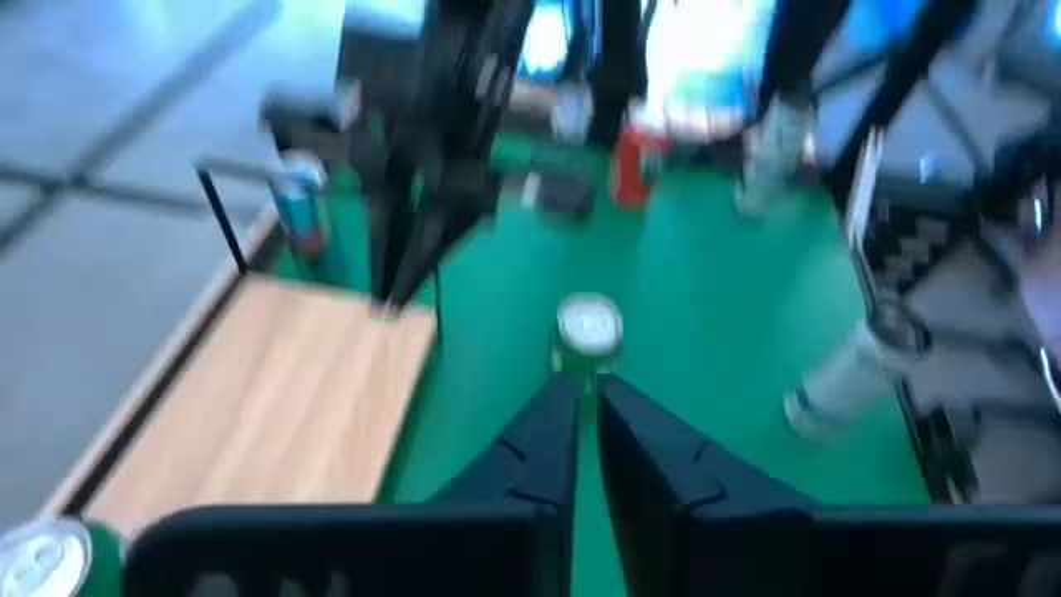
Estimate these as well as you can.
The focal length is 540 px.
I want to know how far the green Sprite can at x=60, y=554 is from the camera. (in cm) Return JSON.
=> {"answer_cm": 27}
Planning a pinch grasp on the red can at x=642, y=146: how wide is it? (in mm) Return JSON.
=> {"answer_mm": 67}
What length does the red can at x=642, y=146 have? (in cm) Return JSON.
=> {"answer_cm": 12}
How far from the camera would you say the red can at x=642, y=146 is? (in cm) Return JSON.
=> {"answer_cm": 67}
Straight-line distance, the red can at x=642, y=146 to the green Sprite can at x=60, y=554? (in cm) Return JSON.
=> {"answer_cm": 63}
